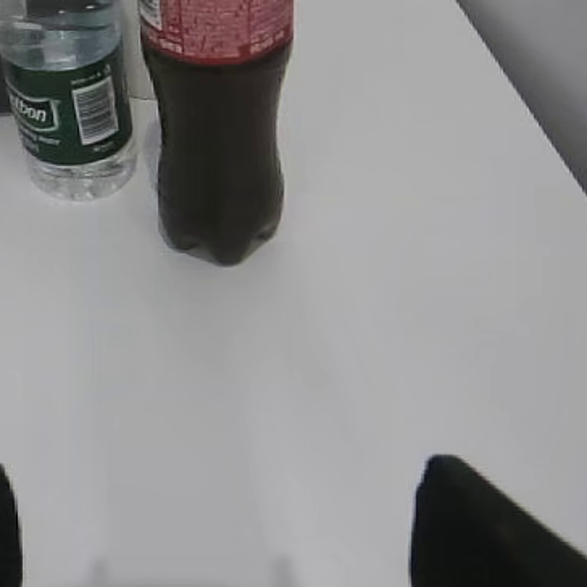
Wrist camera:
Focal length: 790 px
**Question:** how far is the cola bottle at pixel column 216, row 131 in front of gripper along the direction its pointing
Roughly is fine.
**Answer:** 0.22 m along the approach axis.

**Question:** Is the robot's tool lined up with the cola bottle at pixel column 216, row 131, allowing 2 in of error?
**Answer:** yes

